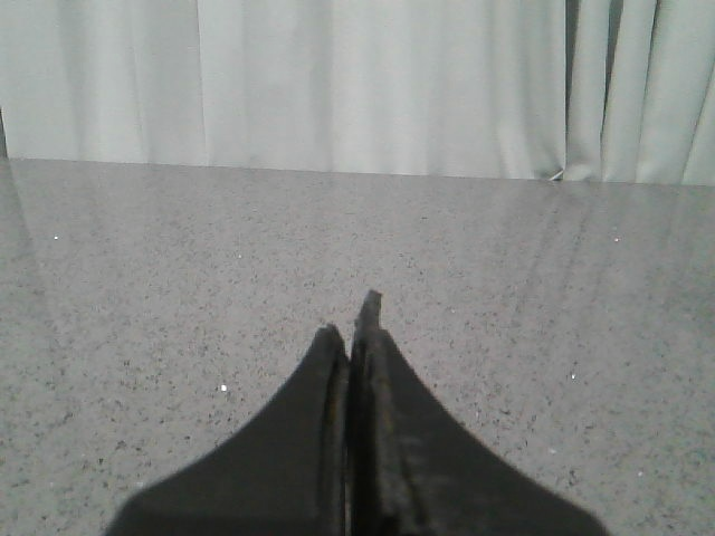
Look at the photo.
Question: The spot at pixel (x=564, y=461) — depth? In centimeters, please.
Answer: 29.6

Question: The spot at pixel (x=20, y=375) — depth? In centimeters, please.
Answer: 34.7

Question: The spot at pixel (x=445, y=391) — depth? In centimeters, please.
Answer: 34.8

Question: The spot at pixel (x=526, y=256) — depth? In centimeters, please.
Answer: 55.1

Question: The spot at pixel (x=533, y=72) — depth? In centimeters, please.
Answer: 75.9

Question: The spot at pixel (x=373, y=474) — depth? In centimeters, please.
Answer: 7.8

